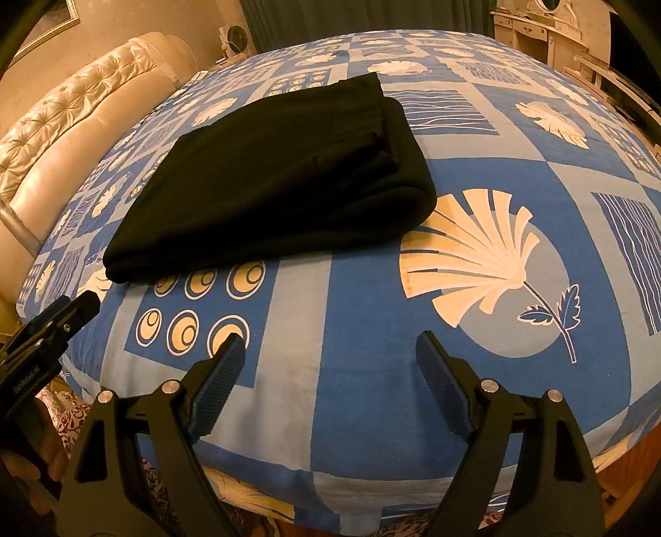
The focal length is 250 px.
farther target (the spot at (x=505, y=112), the spot at (x=191, y=96)): spot at (x=191, y=96)
farther target (the spot at (x=280, y=431), the spot at (x=167, y=362)): spot at (x=167, y=362)
farther target (the spot at (x=193, y=175), the spot at (x=227, y=72)): spot at (x=227, y=72)
